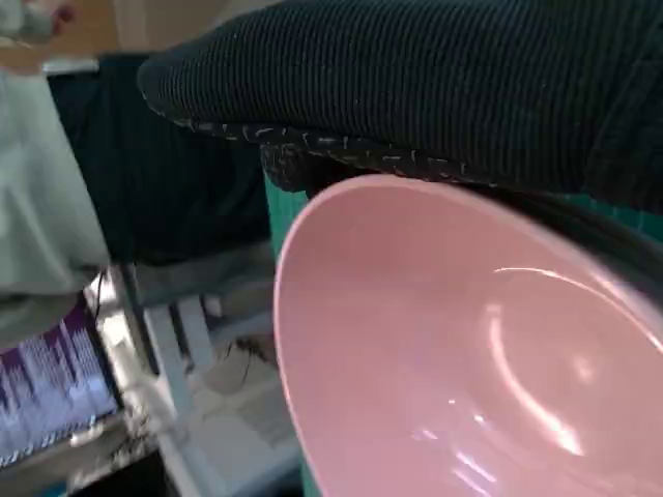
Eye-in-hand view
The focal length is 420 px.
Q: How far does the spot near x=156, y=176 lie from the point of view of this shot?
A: About 63.4 centimeters.
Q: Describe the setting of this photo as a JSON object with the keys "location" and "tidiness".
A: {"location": "indoors", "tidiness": "cluttered"}
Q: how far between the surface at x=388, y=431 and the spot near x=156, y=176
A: About 58.9 centimeters.
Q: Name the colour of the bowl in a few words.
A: Light pink
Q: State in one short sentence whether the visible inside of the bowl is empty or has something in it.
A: The visible inside of the bowl is empty.
